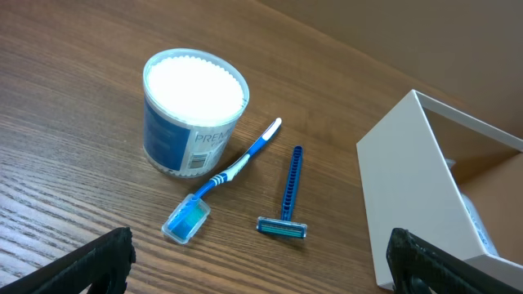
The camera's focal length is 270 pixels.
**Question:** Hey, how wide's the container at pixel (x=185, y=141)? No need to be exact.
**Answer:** 7 cm

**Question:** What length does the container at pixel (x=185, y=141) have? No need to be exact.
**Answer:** 11 cm

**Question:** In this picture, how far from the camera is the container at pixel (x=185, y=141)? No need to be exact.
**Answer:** 20 cm

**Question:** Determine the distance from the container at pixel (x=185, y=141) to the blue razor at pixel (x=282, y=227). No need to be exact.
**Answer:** 11 cm

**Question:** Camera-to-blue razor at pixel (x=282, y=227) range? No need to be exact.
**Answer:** 23 cm

